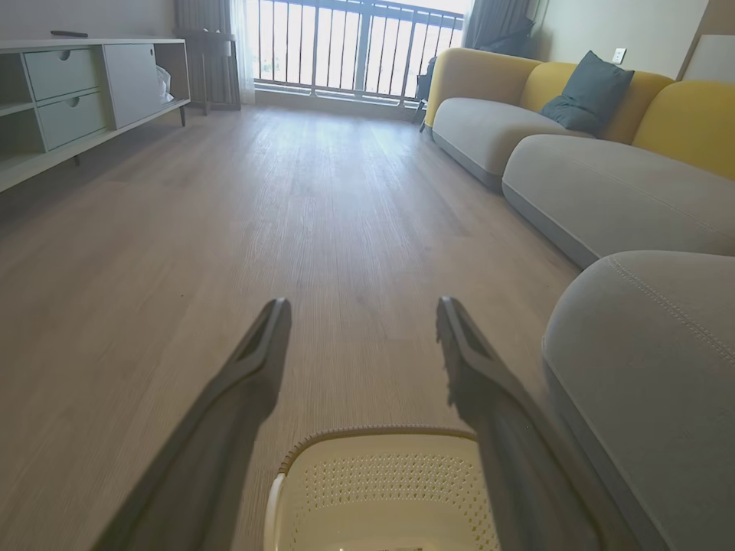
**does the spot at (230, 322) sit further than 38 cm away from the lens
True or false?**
true

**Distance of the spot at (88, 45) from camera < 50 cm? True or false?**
false

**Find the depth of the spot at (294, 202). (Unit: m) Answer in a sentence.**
In this image, the depth of the spot at (294, 202) is roughly 1.488 m.

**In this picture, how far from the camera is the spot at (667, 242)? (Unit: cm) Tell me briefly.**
The spot at (667, 242) sits 89.2 cm from the camera.

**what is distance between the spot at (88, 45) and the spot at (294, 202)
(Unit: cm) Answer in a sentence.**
The actual distance between the spot at (88, 45) and the spot at (294, 202) is close to 91.3 cm.

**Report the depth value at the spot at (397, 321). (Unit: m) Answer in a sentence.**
The range from the camera to the spot at (397, 321) is 0.922 m.

